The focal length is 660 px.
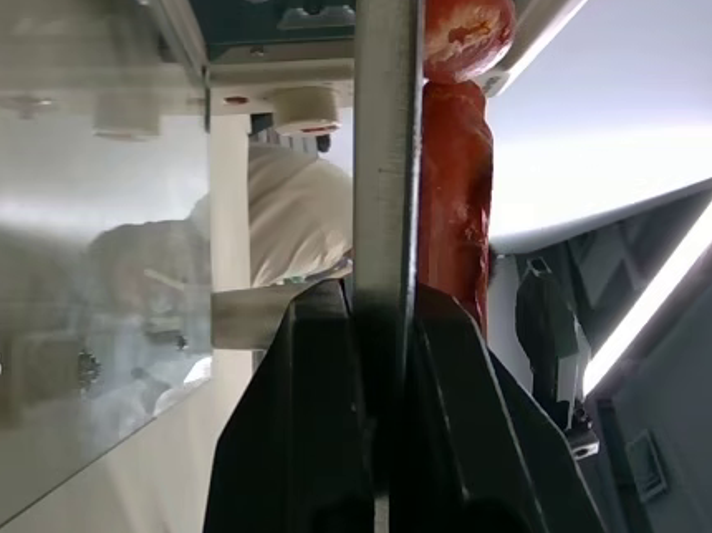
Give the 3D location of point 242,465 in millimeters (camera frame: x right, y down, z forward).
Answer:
(-11, 20, 64)

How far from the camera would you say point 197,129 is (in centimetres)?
34.8

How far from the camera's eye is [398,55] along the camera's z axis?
0.074 metres

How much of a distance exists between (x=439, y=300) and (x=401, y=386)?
13 mm

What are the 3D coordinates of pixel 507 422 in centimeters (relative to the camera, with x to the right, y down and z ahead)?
(1.5, 1.5, 6.6)

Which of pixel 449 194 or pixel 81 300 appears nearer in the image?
pixel 449 194

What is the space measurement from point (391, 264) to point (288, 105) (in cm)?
29.8

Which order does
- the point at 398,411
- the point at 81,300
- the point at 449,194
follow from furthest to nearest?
1. the point at 81,300
2. the point at 449,194
3. the point at 398,411

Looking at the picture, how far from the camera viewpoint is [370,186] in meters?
0.076

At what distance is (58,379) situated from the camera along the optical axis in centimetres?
18.6

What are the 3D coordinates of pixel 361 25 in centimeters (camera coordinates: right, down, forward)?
(0.1, -2.8, 7.6)

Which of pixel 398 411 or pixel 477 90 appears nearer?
pixel 398 411

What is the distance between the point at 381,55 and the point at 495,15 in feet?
0.202

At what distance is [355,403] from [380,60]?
0.038m

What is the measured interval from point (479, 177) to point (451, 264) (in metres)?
0.018

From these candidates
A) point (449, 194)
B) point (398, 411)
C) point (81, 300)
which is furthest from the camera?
point (81, 300)

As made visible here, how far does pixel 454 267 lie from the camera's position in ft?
0.405

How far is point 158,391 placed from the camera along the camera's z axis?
279mm

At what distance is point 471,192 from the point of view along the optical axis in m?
0.127

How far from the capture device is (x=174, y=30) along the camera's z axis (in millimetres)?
284

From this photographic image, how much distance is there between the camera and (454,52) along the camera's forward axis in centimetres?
12.5

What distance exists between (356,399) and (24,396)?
13.5 cm
